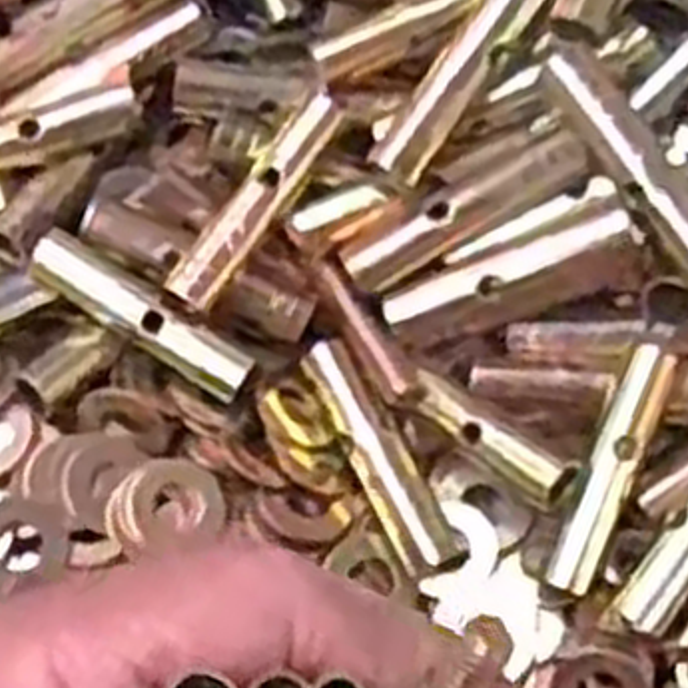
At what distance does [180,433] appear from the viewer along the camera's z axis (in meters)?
0.274

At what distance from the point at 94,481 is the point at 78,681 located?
0.077 meters

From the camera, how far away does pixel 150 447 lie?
273 mm

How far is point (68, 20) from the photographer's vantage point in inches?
11.29

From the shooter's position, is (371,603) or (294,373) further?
(294,373)

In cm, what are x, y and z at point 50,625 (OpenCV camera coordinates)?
(-3.7, 3.6, 19.9)

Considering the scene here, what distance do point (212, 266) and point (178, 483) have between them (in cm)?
3.8

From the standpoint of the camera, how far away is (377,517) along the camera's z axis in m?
0.274

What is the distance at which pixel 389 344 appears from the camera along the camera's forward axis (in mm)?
273

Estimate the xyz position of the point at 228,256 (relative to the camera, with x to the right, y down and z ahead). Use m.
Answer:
(-0.020, -0.015, 0.269)

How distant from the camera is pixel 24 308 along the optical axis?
0.282 meters

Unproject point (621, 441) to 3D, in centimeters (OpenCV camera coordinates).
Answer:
(4.6, 1.6, 26.8)

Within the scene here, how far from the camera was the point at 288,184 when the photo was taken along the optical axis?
27.1 cm

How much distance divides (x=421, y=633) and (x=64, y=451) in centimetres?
8.4

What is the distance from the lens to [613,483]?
268 mm

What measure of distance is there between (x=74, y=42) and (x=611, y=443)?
11.9cm

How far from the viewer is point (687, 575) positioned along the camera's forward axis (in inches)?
10.37

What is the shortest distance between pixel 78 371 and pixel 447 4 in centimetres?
8.9

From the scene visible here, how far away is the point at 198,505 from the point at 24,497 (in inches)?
1.19

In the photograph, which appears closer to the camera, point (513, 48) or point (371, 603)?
point (371, 603)
